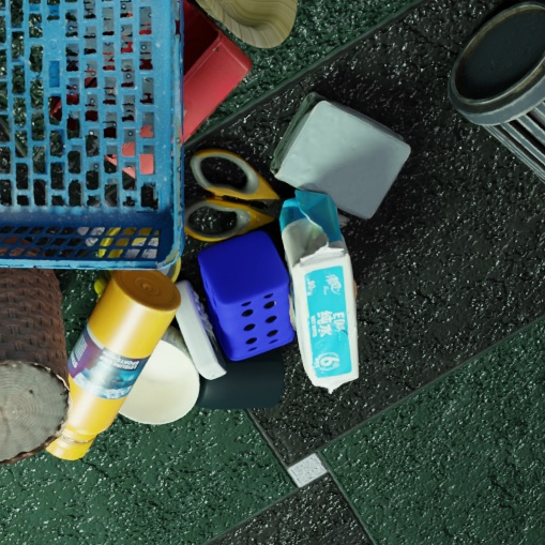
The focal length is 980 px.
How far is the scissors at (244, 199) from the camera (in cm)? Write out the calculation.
Opposite edges: (184, 210), (280, 209)
Real size parallel to the image plane ≈ 10.4 cm
Size in pixels = √((280 − 184)² + (210 − 209)²) = 96 px
Depth = focal length × real size ÷ size in pixels = 980 × 10.4 ÷ 96 = 106.2 cm
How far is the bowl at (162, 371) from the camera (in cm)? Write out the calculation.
Opposite edges: (176, 329), (126, 418)
Real size parallel to the image plane ≈ 11.5 cm
Size in pixels = √((176 − 126)² + (418 − 329)²) = 102 px
Depth = focal length × real size ÷ size in pixels = 980 × 11.5 ÷ 102 = 110.5 cm
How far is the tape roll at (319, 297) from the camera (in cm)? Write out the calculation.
Opposite edges: (322, 262), (322, 337)
Real size parallel to the image plane ≈ 8.8 cm
Size in pixels = 337 − 262 = 75 px
Depth = focal length × real size ÷ size in pixels = 980 × 8.8 ÷ 75 = 115.0 cm
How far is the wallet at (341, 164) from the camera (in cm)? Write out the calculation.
Opposite edges: (285, 130), (393, 184)
Real size parallel to the image plane ≈ 12.9 cm
Size in pixels = √((393 − 285)² + (184 − 130)²) = 121 px
Depth = focal length × real size ÷ size in pixels = 980 × 12.9 ÷ 121 = 104.5 cm
